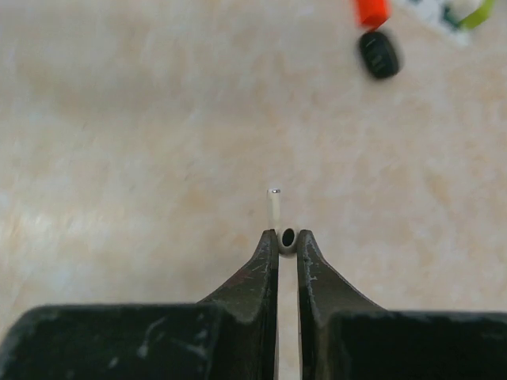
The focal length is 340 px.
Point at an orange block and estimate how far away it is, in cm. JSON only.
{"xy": [368, 16], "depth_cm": 36.4}
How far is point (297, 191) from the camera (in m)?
0.309
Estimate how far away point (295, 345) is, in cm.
28.5
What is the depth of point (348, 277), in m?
0.320
